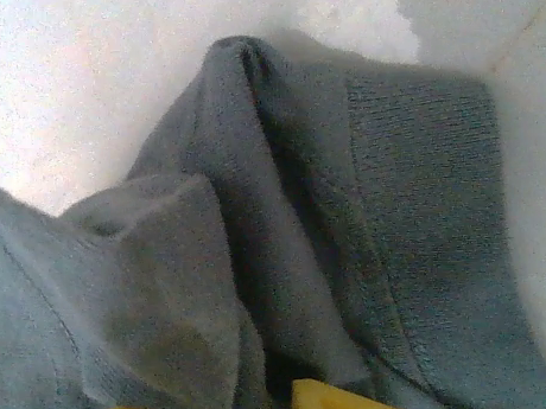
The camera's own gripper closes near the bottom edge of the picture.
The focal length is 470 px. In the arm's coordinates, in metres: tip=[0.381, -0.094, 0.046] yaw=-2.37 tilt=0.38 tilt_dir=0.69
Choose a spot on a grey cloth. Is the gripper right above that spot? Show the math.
Grey cloth: pixel (306, 213)
Where the gripper would land: (257, 401)
Error right in the picture ≈ 0.003 m
Error up in the picture ≈ 0.035 m
Picture right, in the arm's axes = (cos(yaw), sin(yaw)) = (cos(-2.37), sin(-2.37)) = (-0.717, -0.697)
Picture up, in the arm's axes = (-sin(yaw), cos(yaw)) = (0.697, -0.717)
Move = error right × picture right + error up × picture up = 0.003 × (-0.717, -0.697) + 0.035 × (0.697, -0.717) = (0.022, -0.027) m
Target = tip + move = (0.381, -0.094) + (0.022, -0.027) = (0.403, -0.121) m
Distance to move = √(0.022² + (-0.027)²) = 0.035 m
Lined up (within 0.02 m)? 0.035 ≥ 0.02, so no
